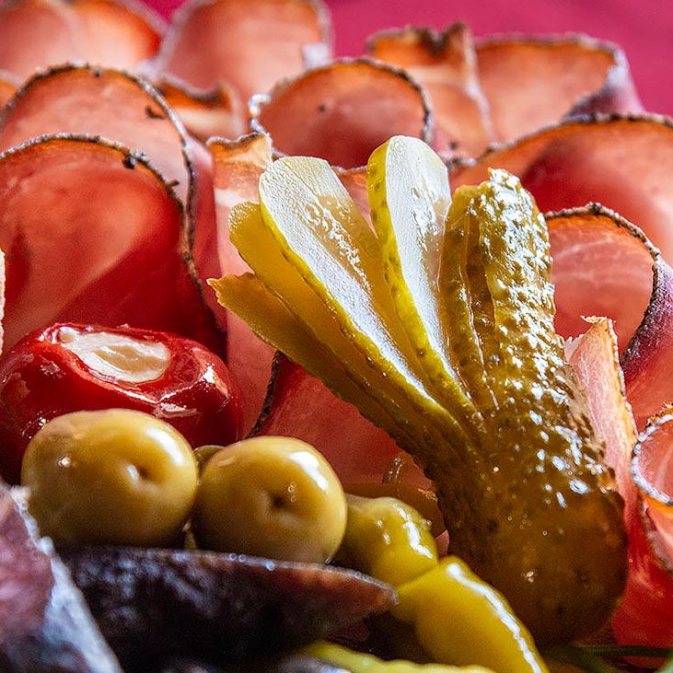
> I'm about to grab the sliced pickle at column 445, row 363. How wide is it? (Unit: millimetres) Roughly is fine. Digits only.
29
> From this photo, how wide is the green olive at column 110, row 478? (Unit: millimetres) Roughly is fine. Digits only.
21
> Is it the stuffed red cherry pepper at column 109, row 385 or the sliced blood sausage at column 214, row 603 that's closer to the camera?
sliced blood sausage
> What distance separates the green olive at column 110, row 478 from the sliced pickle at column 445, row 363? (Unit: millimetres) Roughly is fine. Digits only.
47
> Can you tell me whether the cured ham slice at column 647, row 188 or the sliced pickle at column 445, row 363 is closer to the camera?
sliced pickle
